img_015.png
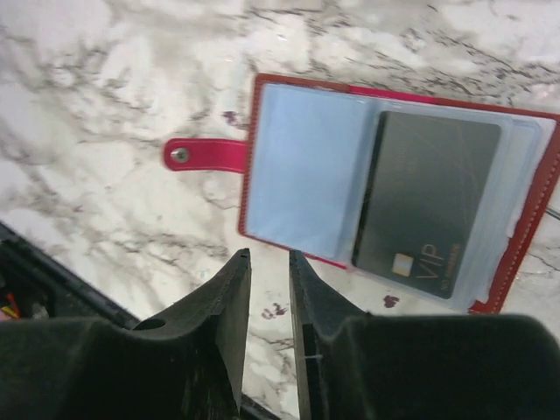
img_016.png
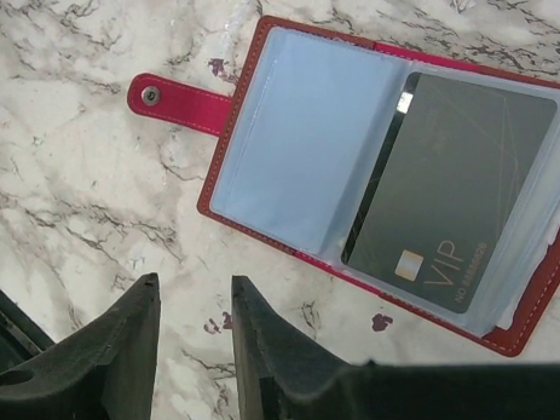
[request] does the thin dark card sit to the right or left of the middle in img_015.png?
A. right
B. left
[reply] A
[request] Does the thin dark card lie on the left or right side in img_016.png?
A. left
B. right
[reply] B
